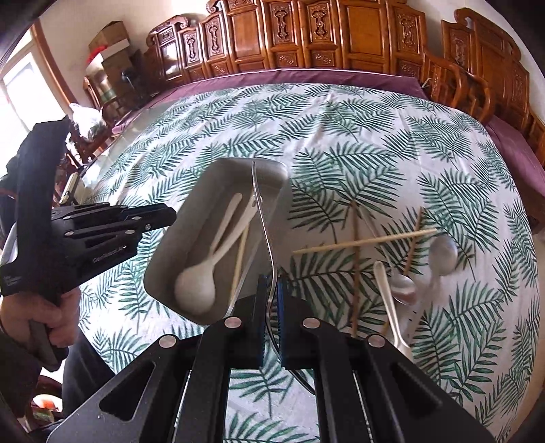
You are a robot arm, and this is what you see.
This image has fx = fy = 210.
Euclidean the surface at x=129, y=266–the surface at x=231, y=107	46.8 centimetres
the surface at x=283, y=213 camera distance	25.4 centimetres
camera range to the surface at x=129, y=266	28.7 centimetres
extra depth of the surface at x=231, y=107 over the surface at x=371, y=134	16.3 centimetres
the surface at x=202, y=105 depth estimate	56.9 centimetres
